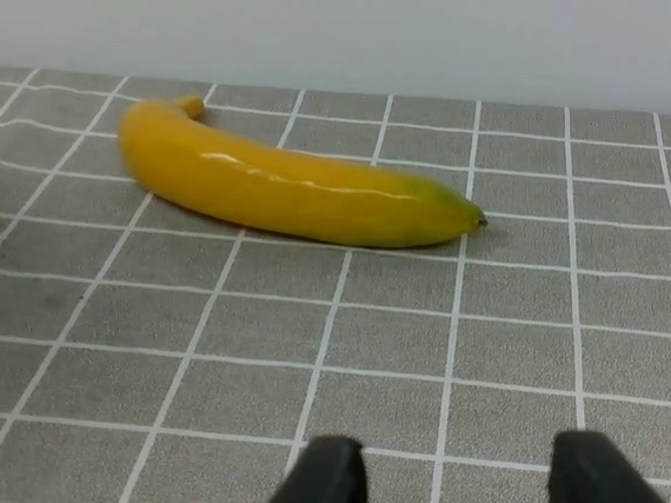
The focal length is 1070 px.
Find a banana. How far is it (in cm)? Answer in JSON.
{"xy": [291, 186], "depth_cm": 44.0}
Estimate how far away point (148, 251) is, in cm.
44.3
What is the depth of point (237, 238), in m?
0.455
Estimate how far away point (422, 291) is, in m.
0.428
